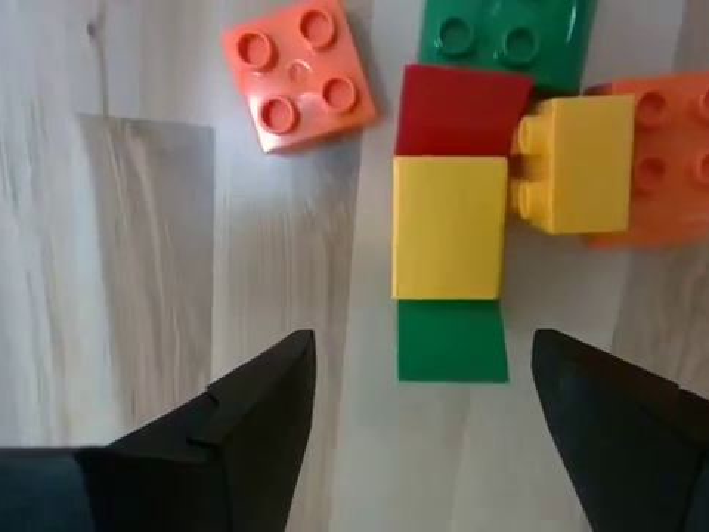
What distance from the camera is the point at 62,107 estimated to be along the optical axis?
0.145 m

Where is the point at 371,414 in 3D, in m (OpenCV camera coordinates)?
(0.006, 0.051, 0.164)

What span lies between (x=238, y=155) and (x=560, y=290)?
109 millimetres

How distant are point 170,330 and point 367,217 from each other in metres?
0.074

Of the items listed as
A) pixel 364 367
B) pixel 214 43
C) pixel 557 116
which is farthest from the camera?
pixel 364 367

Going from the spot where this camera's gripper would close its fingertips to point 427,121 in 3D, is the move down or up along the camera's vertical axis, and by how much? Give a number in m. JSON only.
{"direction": "up", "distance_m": 0.057}

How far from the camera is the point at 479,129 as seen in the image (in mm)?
123

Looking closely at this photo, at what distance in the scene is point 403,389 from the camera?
16.1cm

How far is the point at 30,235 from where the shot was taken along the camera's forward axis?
0.505 feet

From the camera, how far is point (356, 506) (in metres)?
0.173

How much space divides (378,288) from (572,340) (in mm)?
69

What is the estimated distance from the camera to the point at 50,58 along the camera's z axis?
0.465 feet

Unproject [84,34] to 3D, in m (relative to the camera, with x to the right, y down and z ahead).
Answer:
(-0.077, -0.066, 0.140)

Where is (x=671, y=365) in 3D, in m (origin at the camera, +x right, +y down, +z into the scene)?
(0.107, 0.034, 0.155)

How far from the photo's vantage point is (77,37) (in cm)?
14.0

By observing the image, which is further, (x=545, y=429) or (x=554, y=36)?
(x=545, y=429)

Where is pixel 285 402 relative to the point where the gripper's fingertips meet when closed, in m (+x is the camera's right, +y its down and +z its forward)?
(-0.028, 0.003, -0.026)

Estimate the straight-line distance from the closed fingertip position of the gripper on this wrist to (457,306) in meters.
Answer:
0.030

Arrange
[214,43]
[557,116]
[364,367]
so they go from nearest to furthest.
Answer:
1. [557,116]
2. [214,43]
3. [364,367]

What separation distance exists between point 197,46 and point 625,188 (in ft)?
0.400

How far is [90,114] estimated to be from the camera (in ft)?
0.475

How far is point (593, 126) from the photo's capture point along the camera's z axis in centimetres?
11.0

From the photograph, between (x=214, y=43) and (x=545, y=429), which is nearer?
(x=214, y=43)

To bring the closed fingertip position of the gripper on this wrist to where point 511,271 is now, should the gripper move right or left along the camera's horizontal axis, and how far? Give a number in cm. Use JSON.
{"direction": "right", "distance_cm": 3.4}

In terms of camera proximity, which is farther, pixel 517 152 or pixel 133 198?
pixel 133 198

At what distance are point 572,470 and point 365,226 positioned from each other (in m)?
0.088

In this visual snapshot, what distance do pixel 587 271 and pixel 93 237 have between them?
0.513 feet
